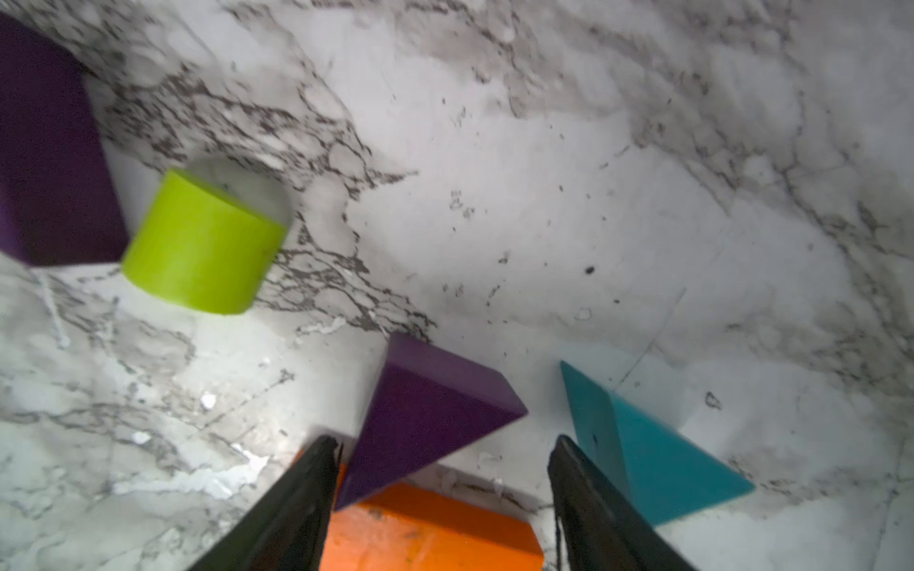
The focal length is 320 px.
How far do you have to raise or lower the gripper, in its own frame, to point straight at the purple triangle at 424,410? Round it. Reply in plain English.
2 cm up in the wrist view.

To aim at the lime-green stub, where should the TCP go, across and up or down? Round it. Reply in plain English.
Slide 7 cm left and 6 cm up.

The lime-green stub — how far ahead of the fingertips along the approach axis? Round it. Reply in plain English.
2 cm from the fingertips.

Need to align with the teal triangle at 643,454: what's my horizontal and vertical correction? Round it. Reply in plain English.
The move is 5 cm right and 1 cm up.

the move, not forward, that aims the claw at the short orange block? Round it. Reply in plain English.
0 cm left and 3 cm down, roughly.

